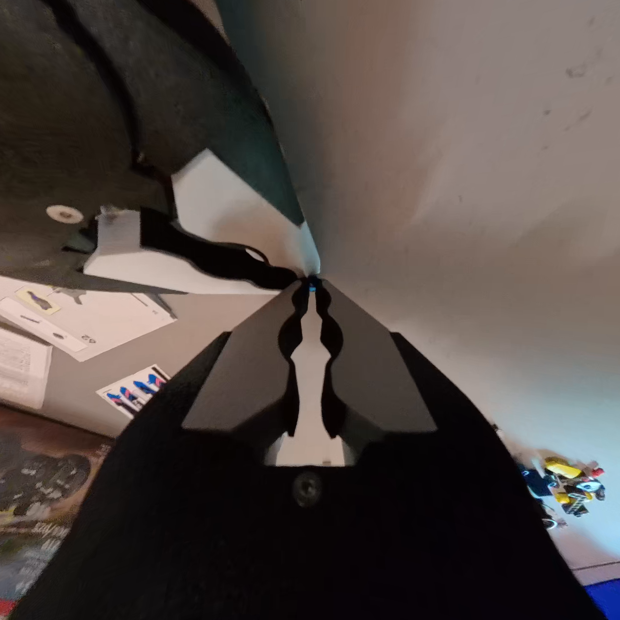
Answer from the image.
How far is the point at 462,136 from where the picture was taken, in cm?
around 11.8 cm
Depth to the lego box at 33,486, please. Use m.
around 0.225 m
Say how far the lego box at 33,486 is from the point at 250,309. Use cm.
around 25.4 cm
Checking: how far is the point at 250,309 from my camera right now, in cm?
around 17.9 cm
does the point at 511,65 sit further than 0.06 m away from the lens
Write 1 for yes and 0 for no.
1
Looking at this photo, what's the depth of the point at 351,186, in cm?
around 13.3 cm
